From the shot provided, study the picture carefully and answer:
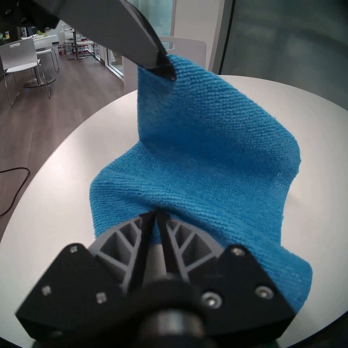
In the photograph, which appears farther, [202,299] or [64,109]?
[64,109]

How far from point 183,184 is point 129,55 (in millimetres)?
92

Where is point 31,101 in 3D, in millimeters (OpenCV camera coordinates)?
(-1933, -1002, 1916)

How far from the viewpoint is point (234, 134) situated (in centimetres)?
11.2

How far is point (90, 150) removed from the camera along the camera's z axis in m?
0.169

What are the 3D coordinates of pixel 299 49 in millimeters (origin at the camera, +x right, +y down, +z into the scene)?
(570, -545, 636)

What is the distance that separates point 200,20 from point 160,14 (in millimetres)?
838

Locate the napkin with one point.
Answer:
(212, 150)

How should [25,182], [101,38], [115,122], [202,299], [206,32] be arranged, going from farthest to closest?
[25,182]
[206,32]
[115,122]
[101,38]
[202,299]

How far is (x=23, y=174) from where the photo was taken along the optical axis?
1.053 meters

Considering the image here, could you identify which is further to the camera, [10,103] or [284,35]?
[10,103]

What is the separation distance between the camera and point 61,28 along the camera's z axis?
3.480 meters

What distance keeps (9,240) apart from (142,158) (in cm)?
11.8

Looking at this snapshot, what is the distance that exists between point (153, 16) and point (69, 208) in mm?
2187

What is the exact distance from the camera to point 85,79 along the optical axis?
2.623 m

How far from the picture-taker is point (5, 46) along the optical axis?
130.6cm

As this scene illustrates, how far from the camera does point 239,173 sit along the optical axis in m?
0.133

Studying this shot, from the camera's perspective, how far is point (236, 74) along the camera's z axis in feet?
3.192
